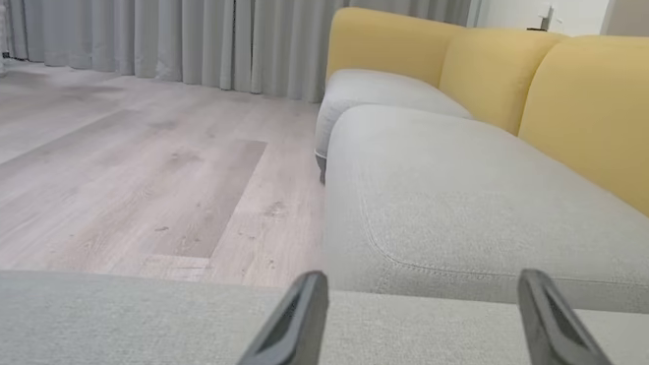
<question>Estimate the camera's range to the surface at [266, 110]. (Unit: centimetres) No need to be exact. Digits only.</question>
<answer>313</answer>
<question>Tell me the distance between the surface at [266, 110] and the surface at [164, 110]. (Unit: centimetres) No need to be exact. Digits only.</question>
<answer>62</answer>
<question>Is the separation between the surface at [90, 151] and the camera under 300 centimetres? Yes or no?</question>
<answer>yes</answer>
